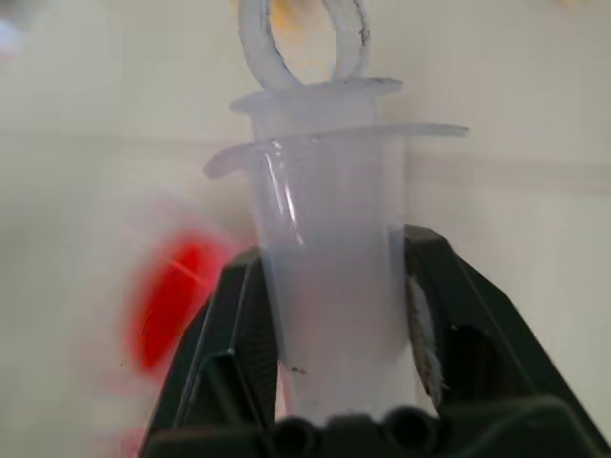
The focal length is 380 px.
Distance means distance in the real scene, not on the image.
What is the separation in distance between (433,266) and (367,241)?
0.015 m

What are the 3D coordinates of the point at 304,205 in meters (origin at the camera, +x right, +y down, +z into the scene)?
(0.001, -0.005, 0.077)

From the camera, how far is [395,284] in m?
0.081

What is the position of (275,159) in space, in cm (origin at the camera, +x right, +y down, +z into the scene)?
(-0.5, -1.4, 7.6)

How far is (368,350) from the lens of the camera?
0.275ft

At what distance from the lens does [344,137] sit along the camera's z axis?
0.073 meters

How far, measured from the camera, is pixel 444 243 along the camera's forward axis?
0.242ft

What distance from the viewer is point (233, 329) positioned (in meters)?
0.063

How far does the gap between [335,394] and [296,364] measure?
1.1 cm

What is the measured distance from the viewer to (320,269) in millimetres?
79

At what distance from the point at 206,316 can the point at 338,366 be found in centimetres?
3.4

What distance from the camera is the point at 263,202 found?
3.12 inches

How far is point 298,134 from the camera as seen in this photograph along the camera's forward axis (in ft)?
0.251

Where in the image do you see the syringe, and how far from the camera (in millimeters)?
[330, 314], 82 millimeters
